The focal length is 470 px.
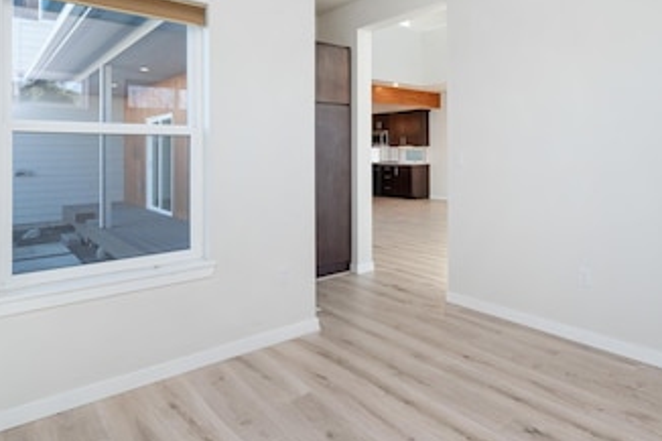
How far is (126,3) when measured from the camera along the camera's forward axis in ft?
8.59

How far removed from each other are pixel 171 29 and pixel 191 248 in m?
1.30

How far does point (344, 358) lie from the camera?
2883 mm

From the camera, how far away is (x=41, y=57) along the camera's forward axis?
2554 mm

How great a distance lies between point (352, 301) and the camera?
12.9 ft

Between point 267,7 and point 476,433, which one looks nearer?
point 476,433

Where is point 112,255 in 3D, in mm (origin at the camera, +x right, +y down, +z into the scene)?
(-1111, 153, 2884)

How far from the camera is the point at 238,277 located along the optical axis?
3.06 m

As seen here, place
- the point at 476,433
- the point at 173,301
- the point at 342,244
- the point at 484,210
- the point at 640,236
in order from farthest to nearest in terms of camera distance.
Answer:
the point at 342,244 > the point at 484,210 > the point at 173,301 > the point at 640,236 > the point at 476,433

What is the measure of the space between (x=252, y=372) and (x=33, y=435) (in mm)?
920

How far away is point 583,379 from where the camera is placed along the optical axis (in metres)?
2.35

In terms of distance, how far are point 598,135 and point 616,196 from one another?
39cm

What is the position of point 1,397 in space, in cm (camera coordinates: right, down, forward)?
(-135, 73, 248)

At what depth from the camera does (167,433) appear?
2.31 m

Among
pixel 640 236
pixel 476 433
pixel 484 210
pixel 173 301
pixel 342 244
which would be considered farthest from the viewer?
pixel 342 244

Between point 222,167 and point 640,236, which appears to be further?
point 222,167

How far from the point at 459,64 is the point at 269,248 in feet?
6.55

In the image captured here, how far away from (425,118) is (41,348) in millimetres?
10253

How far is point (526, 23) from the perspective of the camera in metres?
2.88

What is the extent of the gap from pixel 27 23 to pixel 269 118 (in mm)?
1212

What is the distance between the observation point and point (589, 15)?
2490mm

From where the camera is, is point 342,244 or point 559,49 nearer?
point 559,49

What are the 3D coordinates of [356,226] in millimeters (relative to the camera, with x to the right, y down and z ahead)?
(329, 31, 4811)
